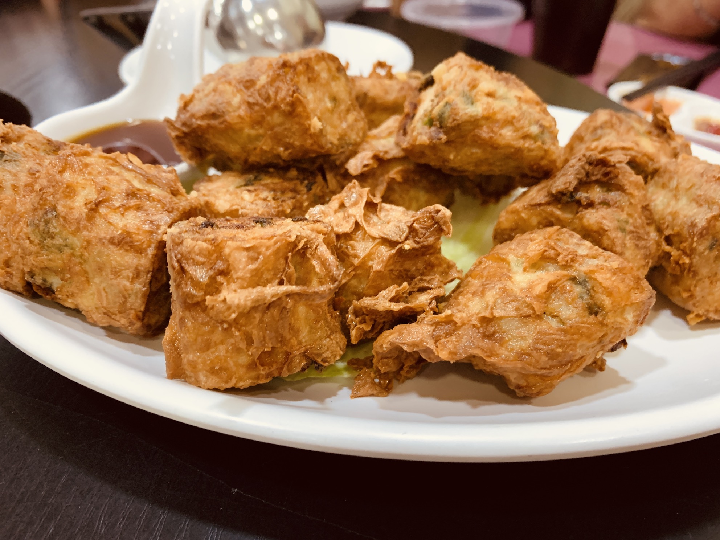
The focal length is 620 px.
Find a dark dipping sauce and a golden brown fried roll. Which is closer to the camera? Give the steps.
Dark dipping sauce: pixel (134, 140), depth ≈ 21.5 cm
Golden brown fried roll: pixel (522, 315), depth ≈ 13.2 cm
Compare the depths: 13.2 < 21.5
Answer: golden brown fried roll
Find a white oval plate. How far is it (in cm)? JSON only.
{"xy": [333, 43], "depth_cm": 35.1}
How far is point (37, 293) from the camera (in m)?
0.146
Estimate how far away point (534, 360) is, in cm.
12.9
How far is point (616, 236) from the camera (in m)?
0.150
